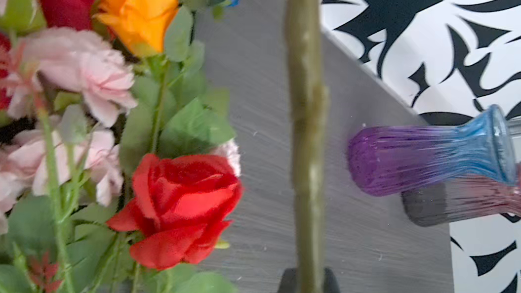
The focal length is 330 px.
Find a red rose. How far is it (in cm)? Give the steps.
Position in the image: (189, 190)
Edges: (132, 184), (222, 232)
Apparent size = √((222 − 132)² + (232 − 184)²) = 102 px
Physical size ≈ 6.7 cm
Distance = focal length × physical size ÷ apparent size = 330 × 6.7 ÷ 102 = 21.7 cm
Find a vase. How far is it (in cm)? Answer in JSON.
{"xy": [468, 196], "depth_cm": 59.3}
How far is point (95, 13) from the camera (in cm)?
24.7
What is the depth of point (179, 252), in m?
0.210
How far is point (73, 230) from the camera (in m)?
0.231
